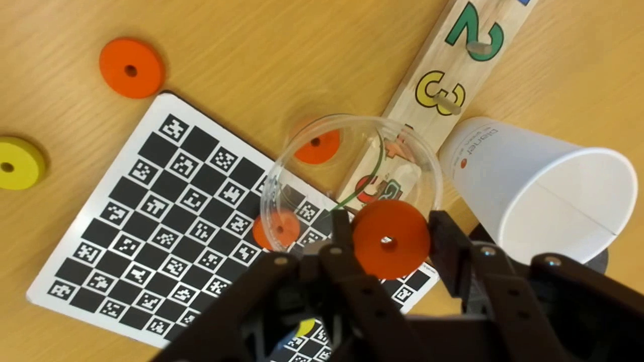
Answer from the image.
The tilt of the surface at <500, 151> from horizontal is 84°.
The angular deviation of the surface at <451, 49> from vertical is 90°.
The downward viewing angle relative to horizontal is 61°.
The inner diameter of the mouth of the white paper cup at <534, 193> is 8 cm.
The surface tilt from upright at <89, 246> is 86°.
